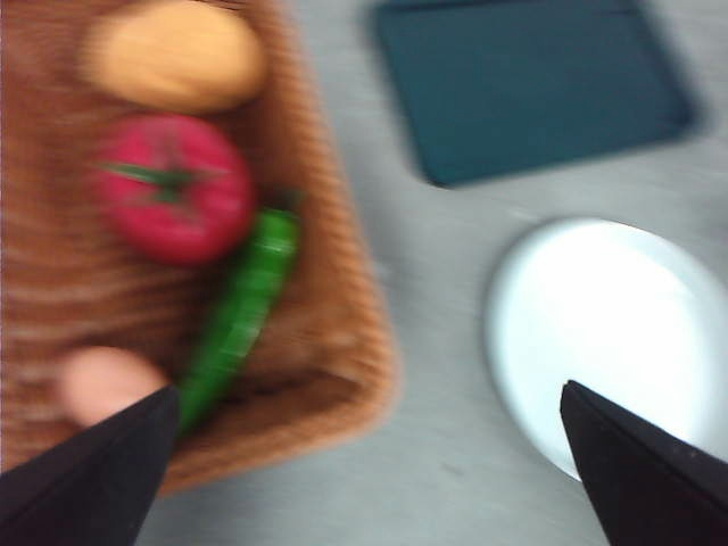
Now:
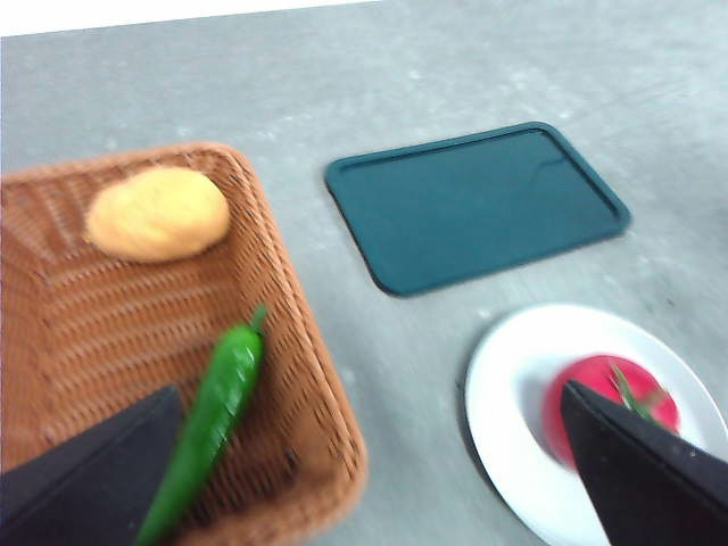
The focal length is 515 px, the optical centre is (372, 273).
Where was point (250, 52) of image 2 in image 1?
out of view
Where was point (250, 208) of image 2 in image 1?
[293, 68]
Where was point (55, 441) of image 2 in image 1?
[83, 307]
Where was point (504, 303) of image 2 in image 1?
[547, 207]
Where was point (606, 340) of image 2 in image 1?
[644, 261]
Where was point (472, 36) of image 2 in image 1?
out of view
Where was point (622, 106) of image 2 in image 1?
out of view
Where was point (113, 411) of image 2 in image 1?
[141, 281]
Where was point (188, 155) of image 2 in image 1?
out of view
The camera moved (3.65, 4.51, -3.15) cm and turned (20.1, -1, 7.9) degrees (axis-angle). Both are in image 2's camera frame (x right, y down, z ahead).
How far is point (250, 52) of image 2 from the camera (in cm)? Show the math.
In image 1: out of view, so can't triangulate
Depth by eye ≈ 60.5 cm
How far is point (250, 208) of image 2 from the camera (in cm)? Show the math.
In image 1: (293, 68)
Lens distortion: small
With the camera's turn undone = (293, 68) rotated by (-20.1, 1, -7.9) degrees = (294, 269)
Parallax in y = 269 - 208 = 61 px
Pixels from centre = 269 - 273 = -4 px
Depth = (focal length * move down - pixels from centre * move ahead) / parallax = (515 * 4.51 - (-4) * (-3.15)) / 61 = (2322.65 - 12.6) / 61 = 2310.05 / 61 = 37.9 cm
